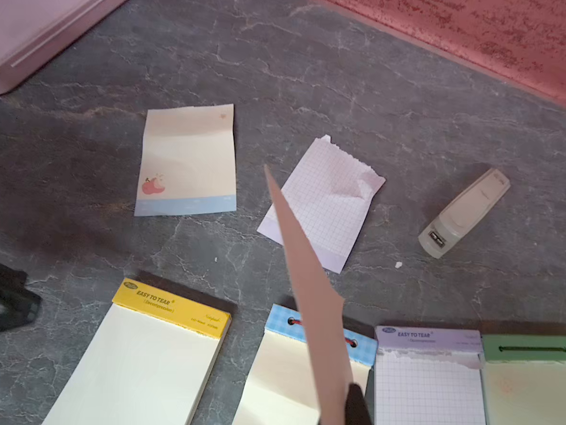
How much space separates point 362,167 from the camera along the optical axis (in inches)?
13.35

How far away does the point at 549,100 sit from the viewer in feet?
1.215

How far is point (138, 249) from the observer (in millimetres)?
317

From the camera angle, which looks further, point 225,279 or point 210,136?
point 210,136

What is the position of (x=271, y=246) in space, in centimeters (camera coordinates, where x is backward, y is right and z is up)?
(-31.0, -0.9, -3.0)

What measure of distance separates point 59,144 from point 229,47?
20.6cm

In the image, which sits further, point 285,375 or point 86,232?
point 86,232

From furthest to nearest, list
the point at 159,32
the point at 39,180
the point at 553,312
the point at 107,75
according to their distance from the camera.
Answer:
the point at 159,32, the point at 107,75, the point at 39,180, the point at 553,312

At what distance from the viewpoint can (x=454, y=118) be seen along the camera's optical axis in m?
0.361

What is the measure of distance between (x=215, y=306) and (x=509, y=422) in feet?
0.844

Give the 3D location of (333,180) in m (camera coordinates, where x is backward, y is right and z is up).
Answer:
(-0.329, 0.054, 0.031)

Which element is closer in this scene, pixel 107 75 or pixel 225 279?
pixel 225 279

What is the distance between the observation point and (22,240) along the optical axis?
32.6cm

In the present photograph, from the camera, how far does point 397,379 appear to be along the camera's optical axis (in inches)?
9.78

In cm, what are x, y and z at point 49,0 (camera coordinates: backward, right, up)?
(-40.7, -24.8, 21.4)

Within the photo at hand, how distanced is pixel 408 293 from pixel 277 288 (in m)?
0.121

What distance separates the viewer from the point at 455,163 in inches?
13.26

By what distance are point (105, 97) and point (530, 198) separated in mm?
475

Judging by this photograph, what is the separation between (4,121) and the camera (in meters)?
0.380

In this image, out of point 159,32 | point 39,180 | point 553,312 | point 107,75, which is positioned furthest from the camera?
point 159,32

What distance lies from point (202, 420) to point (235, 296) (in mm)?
91

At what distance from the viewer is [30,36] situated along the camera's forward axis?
0.386 m

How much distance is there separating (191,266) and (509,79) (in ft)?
1.443
